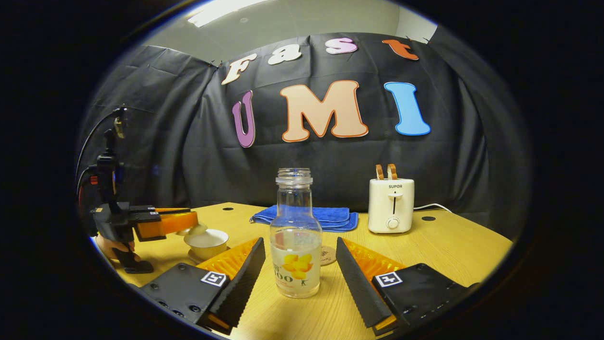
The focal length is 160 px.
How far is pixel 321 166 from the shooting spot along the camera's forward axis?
63.6cm

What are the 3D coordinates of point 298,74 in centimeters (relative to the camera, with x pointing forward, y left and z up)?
(68.1, 2.1, 58.8)

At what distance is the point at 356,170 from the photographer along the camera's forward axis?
0.59 meters

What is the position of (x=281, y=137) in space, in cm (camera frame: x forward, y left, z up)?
(69.8, 9.5, 17.1)

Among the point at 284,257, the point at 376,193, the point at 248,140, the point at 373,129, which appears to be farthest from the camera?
the point at 248,140

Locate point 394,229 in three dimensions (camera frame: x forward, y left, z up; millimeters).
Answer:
(321, -243, -175)

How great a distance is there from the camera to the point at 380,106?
54.4 cm

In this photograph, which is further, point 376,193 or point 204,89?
point 204,89

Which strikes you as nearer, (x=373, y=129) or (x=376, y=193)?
(x=376, y=193)

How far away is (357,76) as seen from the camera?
57.4 cm

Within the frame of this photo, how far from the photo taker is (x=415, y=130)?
1.610 feet

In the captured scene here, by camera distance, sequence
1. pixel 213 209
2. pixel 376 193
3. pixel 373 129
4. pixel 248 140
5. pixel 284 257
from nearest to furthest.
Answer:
pixel 284 257 < pixel 376 193 < pixel 373 129 < pixel 213 209 < pixel 248 140

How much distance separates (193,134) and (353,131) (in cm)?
92.7

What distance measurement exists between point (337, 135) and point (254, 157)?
42.3cm

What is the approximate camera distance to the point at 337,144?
612 mm

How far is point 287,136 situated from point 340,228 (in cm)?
49.1

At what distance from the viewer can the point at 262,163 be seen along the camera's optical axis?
736 millimetres

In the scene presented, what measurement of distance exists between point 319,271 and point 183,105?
1.25 meters

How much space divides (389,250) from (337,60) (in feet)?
3.09

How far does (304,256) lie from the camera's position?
0.446 ft

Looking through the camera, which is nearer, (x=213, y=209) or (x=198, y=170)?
(x=213, y=209)

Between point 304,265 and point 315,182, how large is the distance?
1.692 feet

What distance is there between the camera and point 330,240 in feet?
1.16
